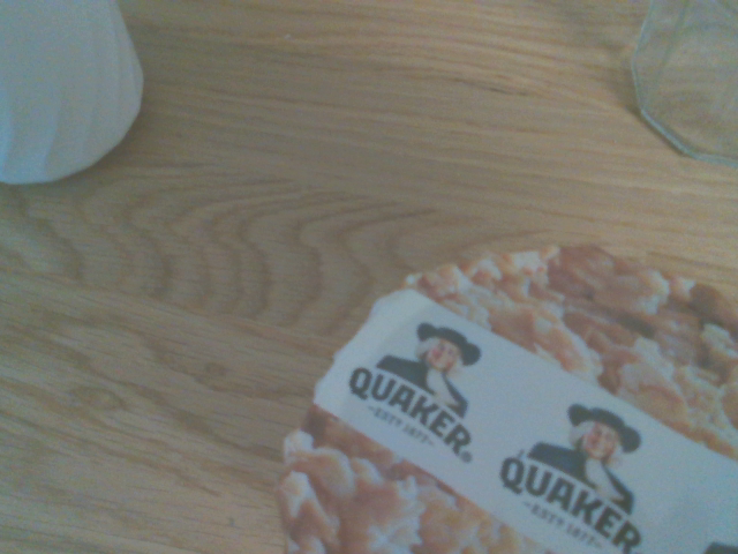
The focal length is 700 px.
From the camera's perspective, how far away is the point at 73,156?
253 millimetres
